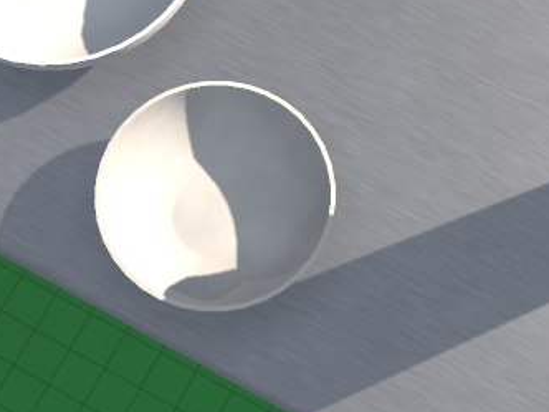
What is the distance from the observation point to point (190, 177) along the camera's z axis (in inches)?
35.60

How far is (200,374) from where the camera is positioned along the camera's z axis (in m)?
1.616

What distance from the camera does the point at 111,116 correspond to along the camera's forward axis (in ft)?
3.022

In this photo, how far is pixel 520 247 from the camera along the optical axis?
2.934ft

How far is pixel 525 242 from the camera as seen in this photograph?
35.24 inches
